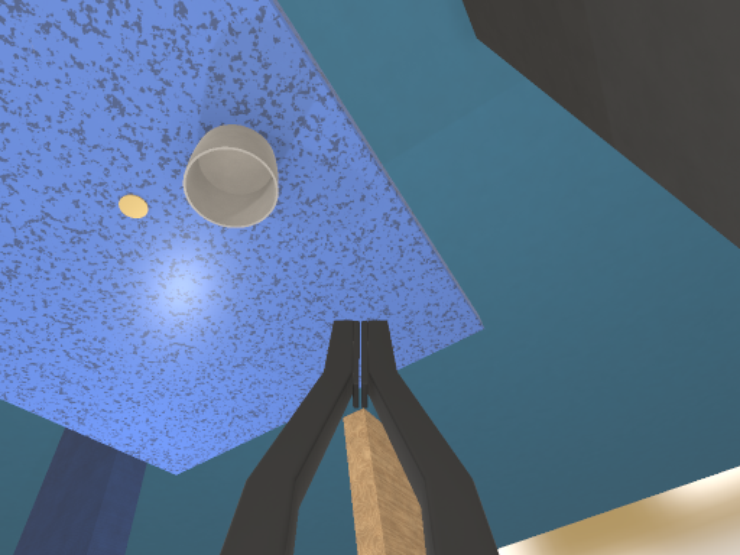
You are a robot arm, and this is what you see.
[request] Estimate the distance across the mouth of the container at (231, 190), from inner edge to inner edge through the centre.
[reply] 2.8 inches.
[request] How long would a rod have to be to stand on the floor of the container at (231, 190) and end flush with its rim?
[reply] 1.9 inches.
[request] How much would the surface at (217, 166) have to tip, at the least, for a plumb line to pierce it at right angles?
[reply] 0 deg.
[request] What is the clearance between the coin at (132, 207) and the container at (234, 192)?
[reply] 2.4 inches.
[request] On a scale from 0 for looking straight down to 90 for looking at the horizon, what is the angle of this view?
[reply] 42 deg.
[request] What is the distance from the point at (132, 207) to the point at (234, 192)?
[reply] 3.8 inches.
